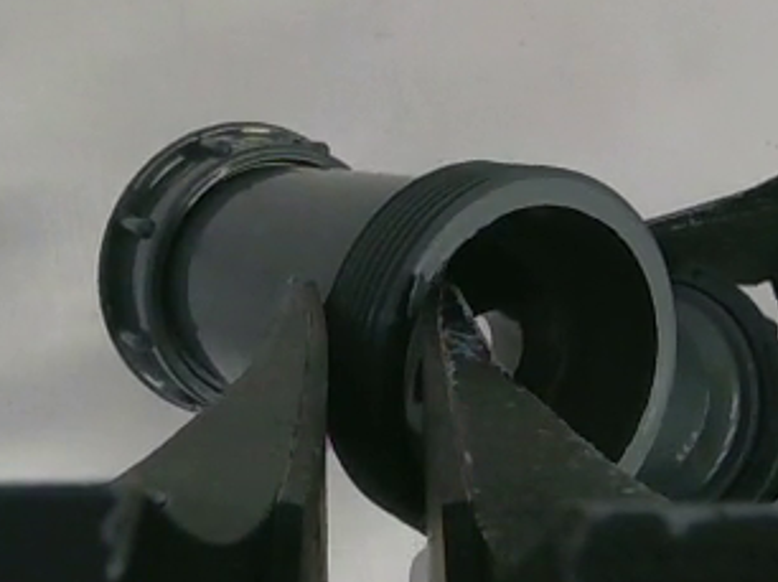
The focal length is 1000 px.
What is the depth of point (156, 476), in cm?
8.0
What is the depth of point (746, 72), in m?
0.596
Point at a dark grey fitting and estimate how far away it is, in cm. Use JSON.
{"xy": [247, 209], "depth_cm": 19.2}
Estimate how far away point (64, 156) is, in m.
0.350
